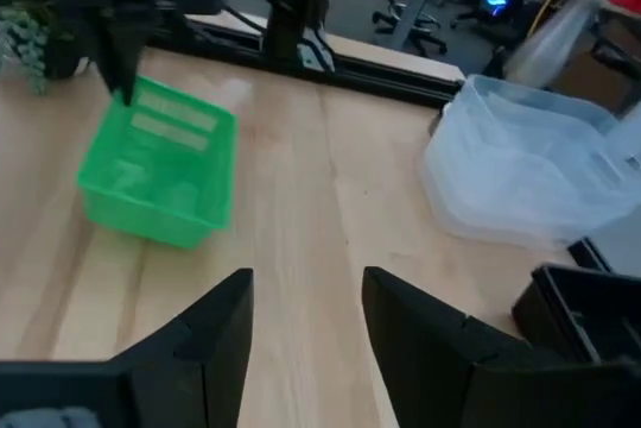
Q: What's the minimum gripper opening that fits around the green basket?
A: Roughly 0.121 m
Q: Can you tell how far the green basket is from the camera?
A: Roughly 0.375 m
